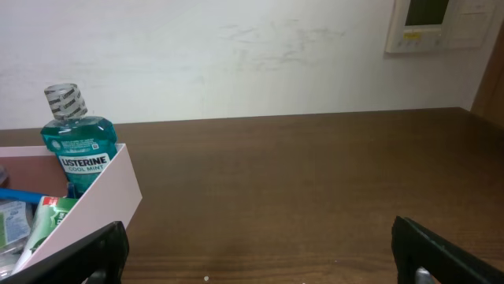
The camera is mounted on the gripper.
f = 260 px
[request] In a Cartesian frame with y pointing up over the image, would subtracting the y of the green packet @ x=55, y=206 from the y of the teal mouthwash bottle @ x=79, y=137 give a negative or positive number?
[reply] positive
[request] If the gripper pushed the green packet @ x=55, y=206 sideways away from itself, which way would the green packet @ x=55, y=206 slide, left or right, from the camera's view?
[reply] left
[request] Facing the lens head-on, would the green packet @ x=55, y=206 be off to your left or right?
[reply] right
